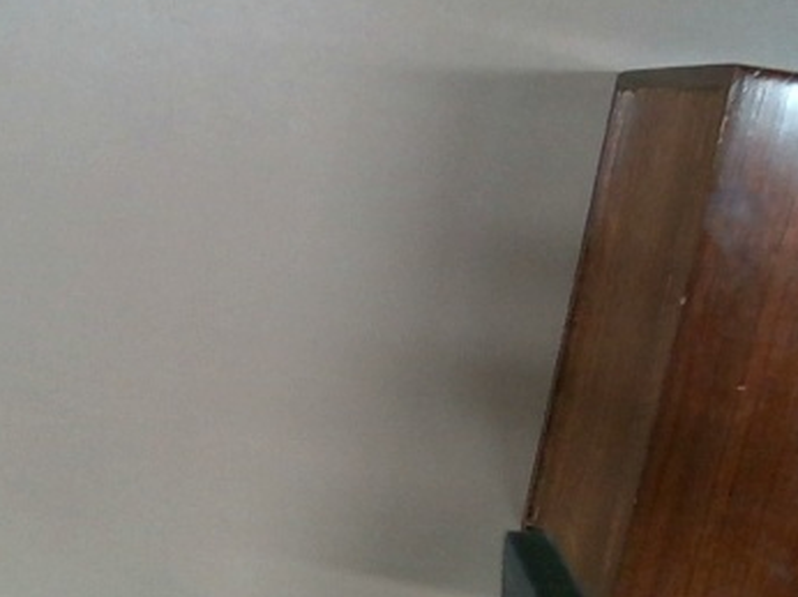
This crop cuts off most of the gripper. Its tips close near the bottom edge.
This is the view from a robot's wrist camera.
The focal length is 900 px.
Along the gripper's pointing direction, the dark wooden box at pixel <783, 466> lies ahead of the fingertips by 267 mm.
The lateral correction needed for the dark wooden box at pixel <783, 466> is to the right.
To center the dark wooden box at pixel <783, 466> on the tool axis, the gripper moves 250 mm right and 73 mm down.
